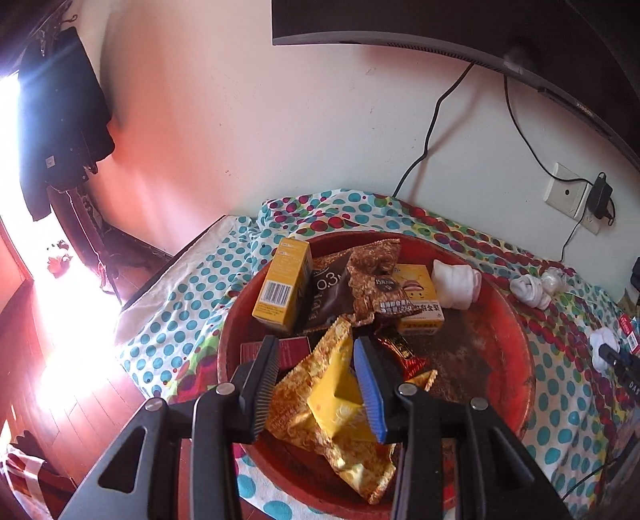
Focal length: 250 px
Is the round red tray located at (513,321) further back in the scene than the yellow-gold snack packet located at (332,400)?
Yes
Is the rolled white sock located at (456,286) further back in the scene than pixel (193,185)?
No
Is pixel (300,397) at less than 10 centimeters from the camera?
No
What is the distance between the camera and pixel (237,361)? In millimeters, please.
I'd say 201 millimeters.
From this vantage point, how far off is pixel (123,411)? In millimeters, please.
Looks like 642 millimeters.
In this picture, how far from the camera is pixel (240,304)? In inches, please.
About 9.2 inches from the camera.
